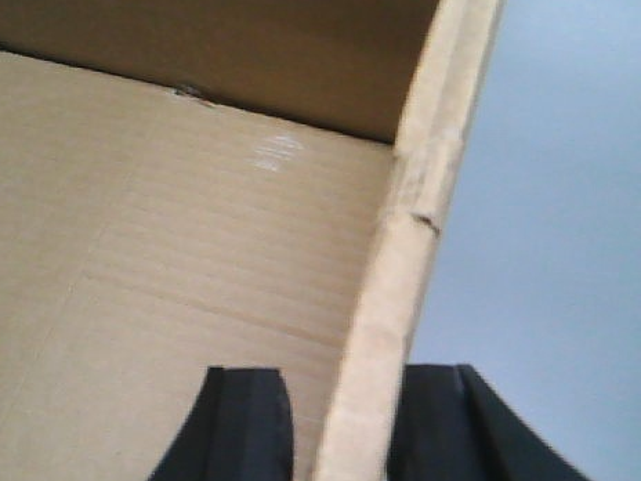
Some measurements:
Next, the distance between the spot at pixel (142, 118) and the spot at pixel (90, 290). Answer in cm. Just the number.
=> 9.8
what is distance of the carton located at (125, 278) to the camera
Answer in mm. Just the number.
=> 316
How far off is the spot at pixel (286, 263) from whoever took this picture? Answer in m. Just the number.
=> 0.317
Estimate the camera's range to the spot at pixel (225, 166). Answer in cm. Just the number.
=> 34.1
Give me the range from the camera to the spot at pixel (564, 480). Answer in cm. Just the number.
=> 7.7
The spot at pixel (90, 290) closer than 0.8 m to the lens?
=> Yes
